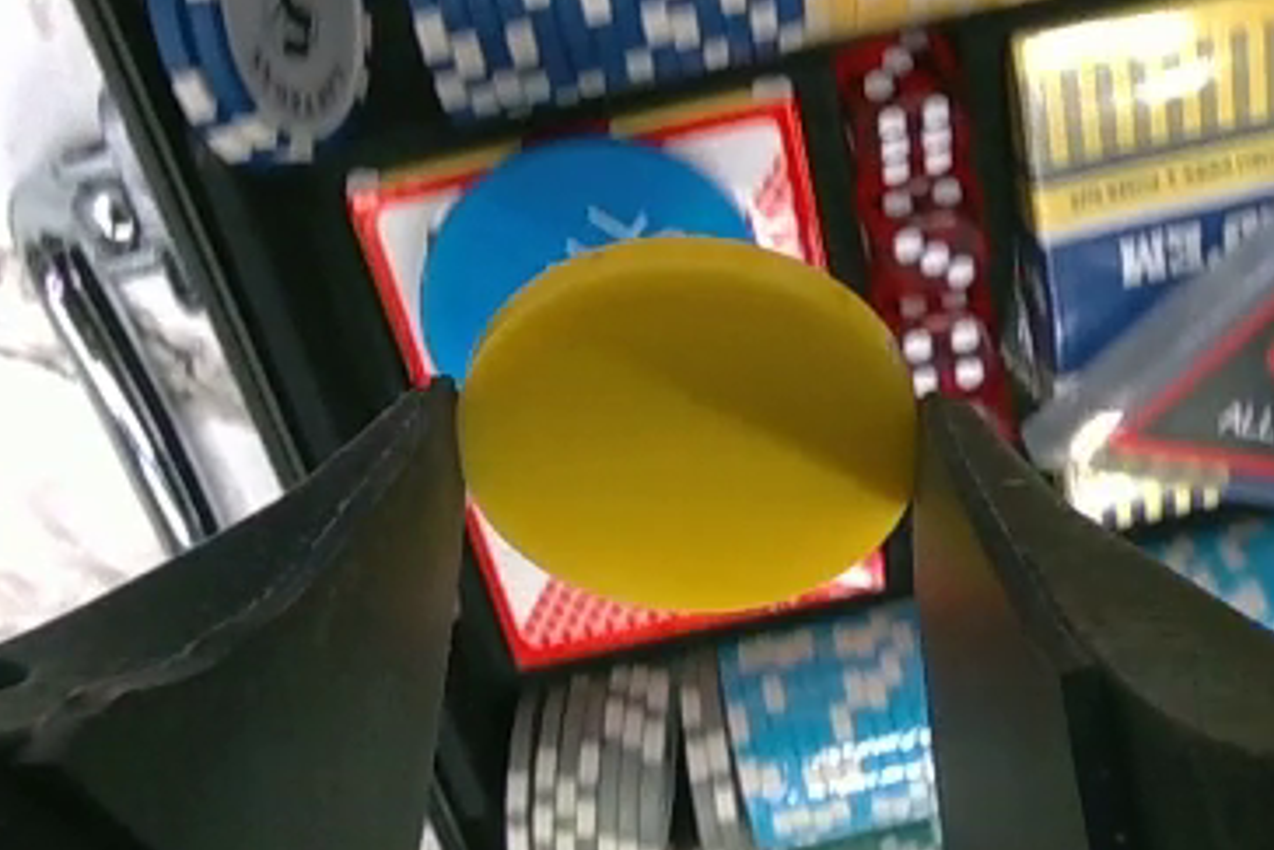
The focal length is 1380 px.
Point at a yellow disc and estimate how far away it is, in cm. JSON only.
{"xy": [687, 411], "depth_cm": 14.2}
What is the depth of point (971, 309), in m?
0.215
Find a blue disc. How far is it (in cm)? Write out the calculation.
Position in the image: (561, 201)
Edges: (422, 295), (694, 167)
Apparent span = sqrt((694 - 422)^2 + (295 - 167)^2) = 301 px
Real span: about 4.3 cm
Distance from the camera = focal length * real span / apparent span = 1380 * 4.3 / 301 = 19.7 cm
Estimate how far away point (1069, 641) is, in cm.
8.0
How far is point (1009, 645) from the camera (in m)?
0.084
